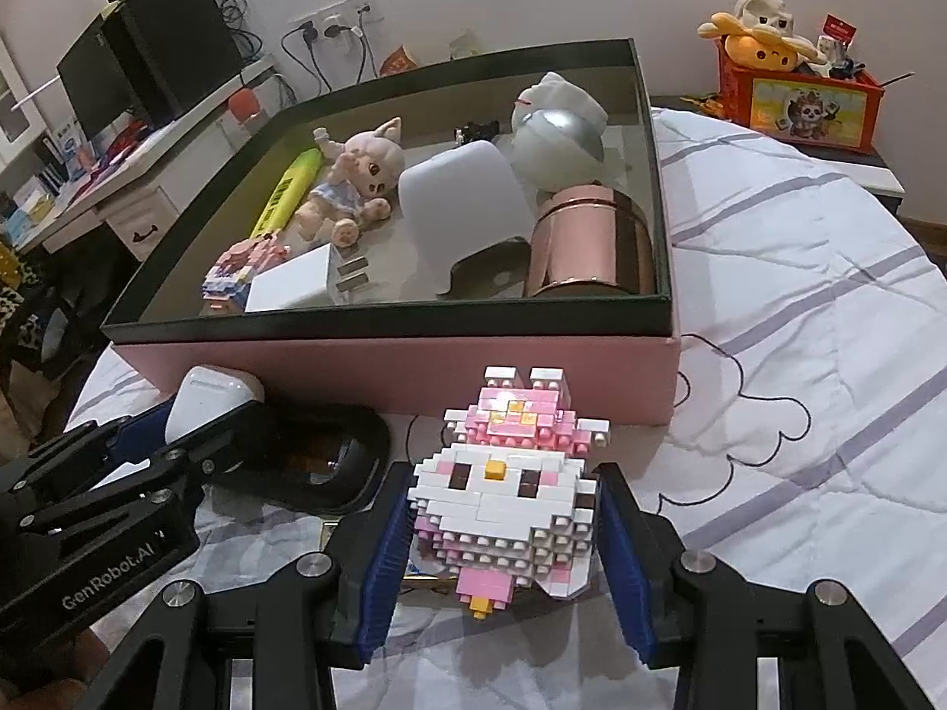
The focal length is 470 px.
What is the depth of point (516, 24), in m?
0.89
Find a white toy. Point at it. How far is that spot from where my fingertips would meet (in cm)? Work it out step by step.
Where the fingertips would meet: at (505, 488), depth ≈ 12.9 cm
White toy: at (462, 202), depth ≈ 18.2 cm
Forward = object depth - fingertip depth = 18.2 - 12.9 = 5.3 cm
Right of the fingertips ≈ -1.7 cm
Down from the fingertips ≈ -10.0 cm
Straight-line distance = √(forward² + right² + down²) = √(5.3² + (-1.7)² + (-10.0)²) = 11.4 cm
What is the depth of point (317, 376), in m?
0.17
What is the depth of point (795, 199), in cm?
19.8
